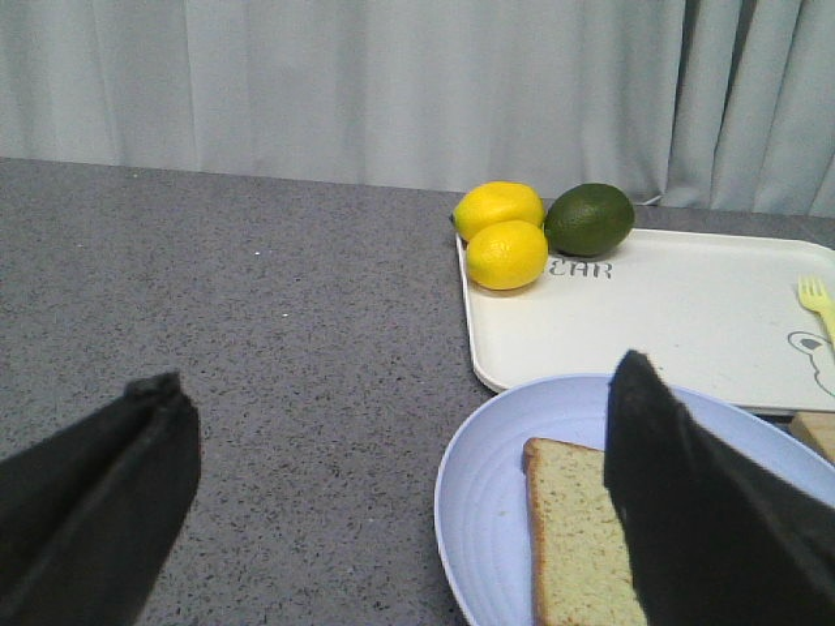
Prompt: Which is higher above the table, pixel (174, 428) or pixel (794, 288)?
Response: Pixel (174, 428)

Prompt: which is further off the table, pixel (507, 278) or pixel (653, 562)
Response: Pixel (653, 562)

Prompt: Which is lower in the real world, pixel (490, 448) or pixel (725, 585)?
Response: Pixel (490, 448)

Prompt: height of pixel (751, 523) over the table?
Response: 21.6 cm

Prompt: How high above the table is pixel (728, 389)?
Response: 0.0 cm

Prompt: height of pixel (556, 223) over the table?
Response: 3.7 cm

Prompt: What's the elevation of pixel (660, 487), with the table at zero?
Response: 20.5 cm

